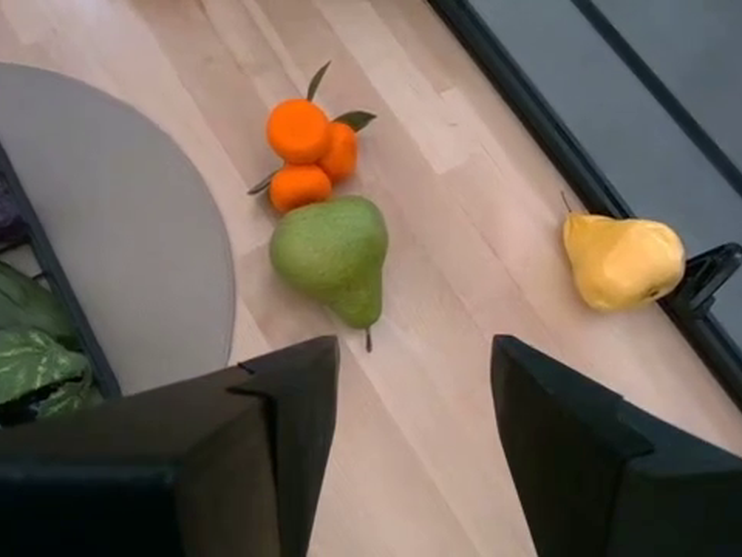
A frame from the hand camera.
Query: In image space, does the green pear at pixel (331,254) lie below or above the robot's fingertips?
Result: In the image, the green pear at pixel (331,254) is above the robot's fingertips.
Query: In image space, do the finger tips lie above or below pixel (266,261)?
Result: In the image, the finger tips are below pixel (266,261).
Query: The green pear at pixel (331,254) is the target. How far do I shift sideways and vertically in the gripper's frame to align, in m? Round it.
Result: Move the gripper 0.03 m to the left and 0.04 m down.
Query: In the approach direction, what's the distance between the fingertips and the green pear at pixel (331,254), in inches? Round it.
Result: Approximately 8 in.
